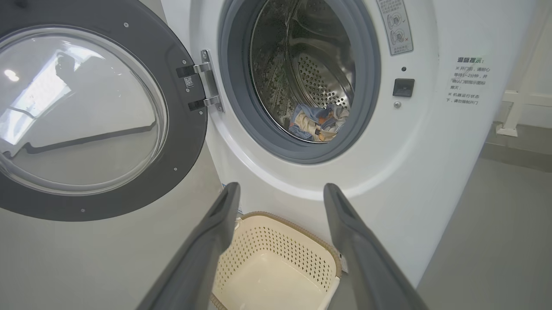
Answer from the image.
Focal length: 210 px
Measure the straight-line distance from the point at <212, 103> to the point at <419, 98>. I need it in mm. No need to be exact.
around 401 mm
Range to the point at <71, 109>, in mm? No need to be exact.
around 339 mm
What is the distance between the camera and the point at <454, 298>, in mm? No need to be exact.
around 409 mm
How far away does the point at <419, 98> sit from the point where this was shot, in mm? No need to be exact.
around 245 mm
